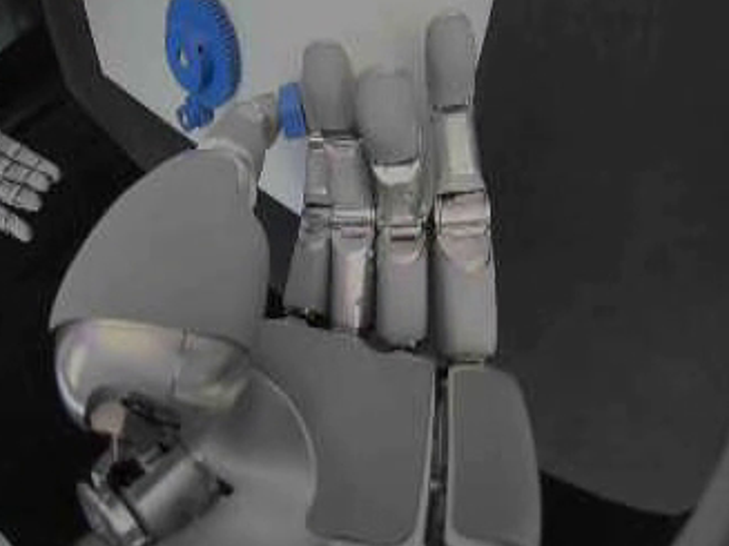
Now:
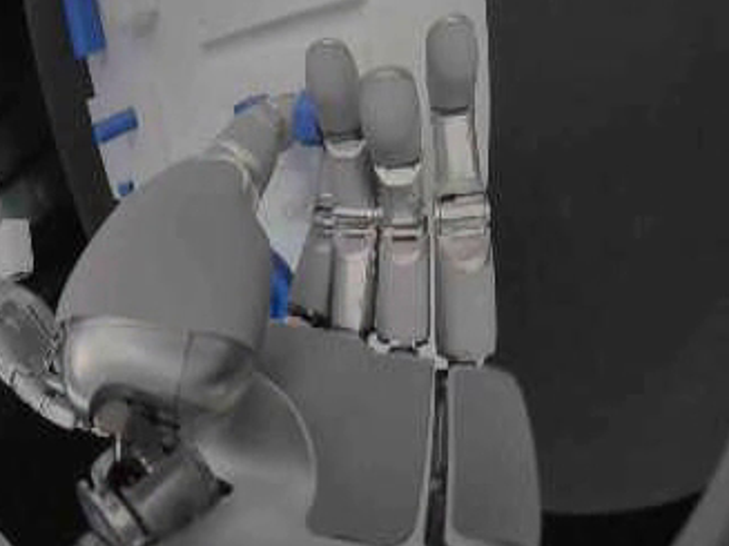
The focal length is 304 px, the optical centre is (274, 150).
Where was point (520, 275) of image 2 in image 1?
[536, 76]
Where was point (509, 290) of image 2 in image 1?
[516, 98]
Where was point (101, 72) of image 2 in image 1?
out of view
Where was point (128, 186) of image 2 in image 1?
out of view
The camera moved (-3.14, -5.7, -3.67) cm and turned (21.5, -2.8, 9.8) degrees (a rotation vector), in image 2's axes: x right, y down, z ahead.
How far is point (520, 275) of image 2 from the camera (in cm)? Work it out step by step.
Match in image 1: (536, 76)
Lens distortion: too large to triangulate
Depth by eye ≈ 12.0 cm
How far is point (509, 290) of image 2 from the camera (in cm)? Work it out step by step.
Match in image 1: (516, 98)
Lens distortion: too large to triangulate
Depth by eye ≈ 12.6 cm
